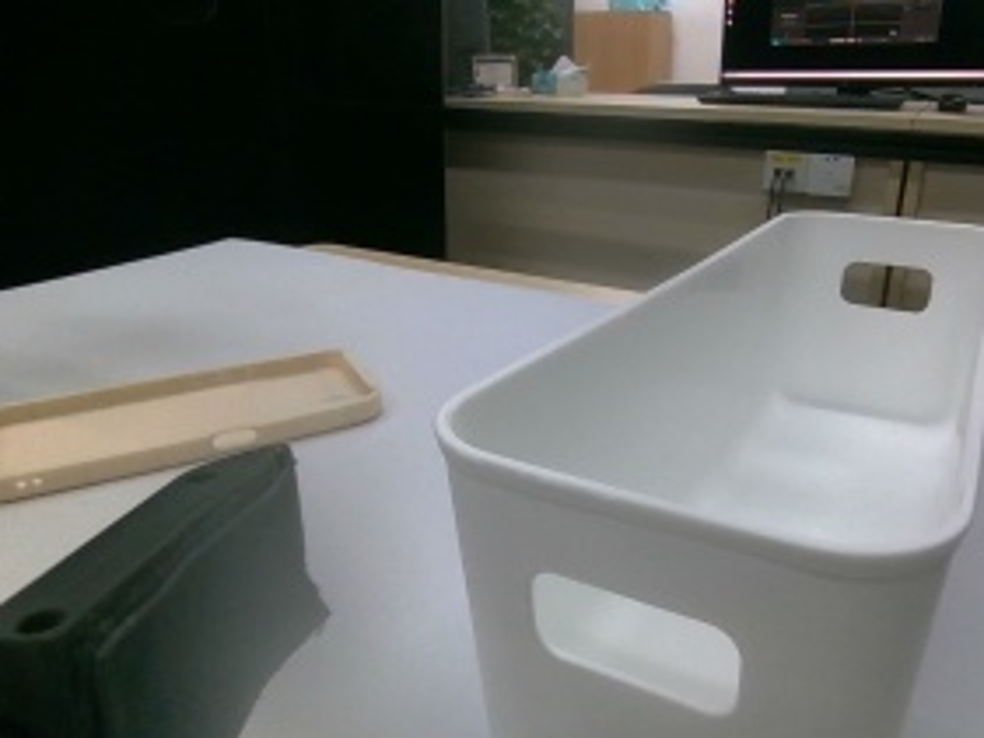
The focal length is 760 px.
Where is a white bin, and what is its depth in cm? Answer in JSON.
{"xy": [712, 463], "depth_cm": 31.3}
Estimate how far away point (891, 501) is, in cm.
30.1
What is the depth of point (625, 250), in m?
1.726
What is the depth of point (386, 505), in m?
0.300
